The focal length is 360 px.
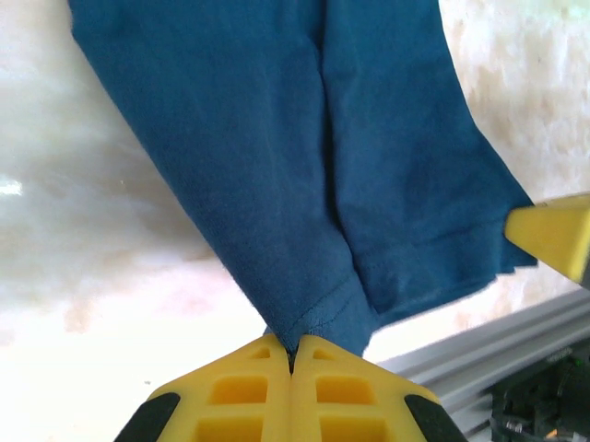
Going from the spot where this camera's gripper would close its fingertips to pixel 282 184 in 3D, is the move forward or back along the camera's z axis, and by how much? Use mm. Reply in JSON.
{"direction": "forward", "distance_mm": 72}

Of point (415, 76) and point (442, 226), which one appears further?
point (415, 76)

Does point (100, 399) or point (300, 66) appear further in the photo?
point (300, 66)

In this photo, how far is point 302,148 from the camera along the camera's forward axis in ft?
0.589

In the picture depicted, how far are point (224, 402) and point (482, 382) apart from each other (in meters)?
0.287

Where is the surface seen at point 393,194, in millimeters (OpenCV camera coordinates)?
(59, -17, 204)

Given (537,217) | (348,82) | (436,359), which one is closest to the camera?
(537,217)

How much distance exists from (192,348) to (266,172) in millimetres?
90

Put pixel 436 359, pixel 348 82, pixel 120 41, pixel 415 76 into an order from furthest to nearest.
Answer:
1. pixel 436 359
2. pixel 415 76
3. pixel 348 82
4. pixel 120 41

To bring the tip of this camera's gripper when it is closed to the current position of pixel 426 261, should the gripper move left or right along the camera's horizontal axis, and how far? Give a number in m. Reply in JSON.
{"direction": "right", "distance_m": 0.073}

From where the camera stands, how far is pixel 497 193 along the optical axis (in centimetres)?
19.3

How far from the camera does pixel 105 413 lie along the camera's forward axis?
155 millimetres

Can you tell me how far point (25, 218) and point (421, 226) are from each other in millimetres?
184

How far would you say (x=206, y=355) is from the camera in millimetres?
175

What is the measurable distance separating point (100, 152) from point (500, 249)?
0.198 m

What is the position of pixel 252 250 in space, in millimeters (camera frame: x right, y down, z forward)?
(-13, 9, 128)

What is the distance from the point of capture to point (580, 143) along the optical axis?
1.109 ft

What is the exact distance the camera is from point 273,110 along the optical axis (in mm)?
172

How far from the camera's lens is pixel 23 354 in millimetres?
139

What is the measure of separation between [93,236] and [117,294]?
1.05 inches

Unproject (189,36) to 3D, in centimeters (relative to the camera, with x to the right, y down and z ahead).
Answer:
(-4.2, -8.0, 15.3)

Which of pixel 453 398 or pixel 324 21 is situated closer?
pixel 324 21

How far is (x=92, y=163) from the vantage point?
0.477 ft

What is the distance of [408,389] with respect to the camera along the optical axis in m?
0.066

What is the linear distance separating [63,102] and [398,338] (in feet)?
0.738

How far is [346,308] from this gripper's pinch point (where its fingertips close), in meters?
0.061

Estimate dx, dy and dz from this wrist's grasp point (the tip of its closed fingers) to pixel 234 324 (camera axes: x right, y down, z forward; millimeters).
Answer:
(-28, 16, 87)
